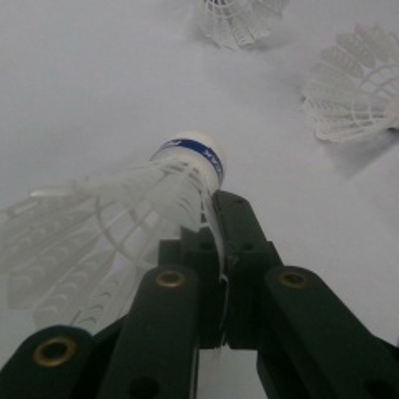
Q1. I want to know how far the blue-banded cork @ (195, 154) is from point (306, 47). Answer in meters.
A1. It comes to 0.206m.

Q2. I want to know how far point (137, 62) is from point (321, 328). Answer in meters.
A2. It comes to 0.200m.

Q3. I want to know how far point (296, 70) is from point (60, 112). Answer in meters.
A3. It comes to 0.165m.

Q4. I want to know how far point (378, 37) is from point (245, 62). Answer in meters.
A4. It comes to 0.081m.

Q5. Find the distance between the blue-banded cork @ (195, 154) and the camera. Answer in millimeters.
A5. About 118mm.

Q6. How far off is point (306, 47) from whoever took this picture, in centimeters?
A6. I'd estimate 27.8cm.

